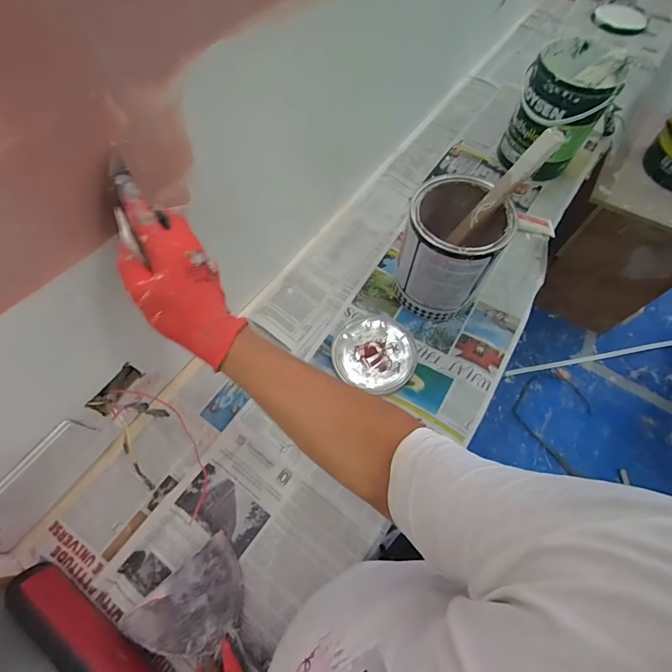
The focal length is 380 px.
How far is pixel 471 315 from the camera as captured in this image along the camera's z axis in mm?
736

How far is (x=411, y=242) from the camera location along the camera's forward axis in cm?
59.8

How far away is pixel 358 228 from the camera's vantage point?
0.82m

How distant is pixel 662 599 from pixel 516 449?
1.47 meters

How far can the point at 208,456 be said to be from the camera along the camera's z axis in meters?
0.60

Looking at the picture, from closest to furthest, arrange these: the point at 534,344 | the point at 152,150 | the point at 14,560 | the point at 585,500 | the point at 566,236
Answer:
the point at 585,500, the point at 152,150, the point at 14,560, the point at 566,236, the point at 534,344

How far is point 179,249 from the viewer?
0.35 meters

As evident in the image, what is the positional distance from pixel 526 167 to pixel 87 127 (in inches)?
20.69

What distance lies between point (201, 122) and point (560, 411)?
168.6cm

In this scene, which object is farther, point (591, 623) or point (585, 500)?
point (585, 500)

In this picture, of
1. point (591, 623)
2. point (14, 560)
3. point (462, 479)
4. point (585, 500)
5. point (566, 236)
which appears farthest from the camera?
point (566, 236)

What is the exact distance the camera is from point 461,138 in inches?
37.75

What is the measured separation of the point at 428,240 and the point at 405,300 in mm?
187

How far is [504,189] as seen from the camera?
570 mm

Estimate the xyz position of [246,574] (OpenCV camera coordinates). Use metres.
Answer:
(-0.128, 0.344, 0.542)

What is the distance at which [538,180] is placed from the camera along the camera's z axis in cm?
89.0

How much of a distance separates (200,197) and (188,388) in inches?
13.73

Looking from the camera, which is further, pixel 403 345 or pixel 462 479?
pixel 403 345

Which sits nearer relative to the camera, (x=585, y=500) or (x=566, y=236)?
(x=585, y=500)

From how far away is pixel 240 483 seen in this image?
596mm

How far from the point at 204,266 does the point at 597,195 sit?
1.37 m

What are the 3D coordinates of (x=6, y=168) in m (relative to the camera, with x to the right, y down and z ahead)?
(-0.263, -0.134, 0.300)

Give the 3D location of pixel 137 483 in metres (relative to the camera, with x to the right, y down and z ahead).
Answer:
(-0.315, 0.234, 0.596)
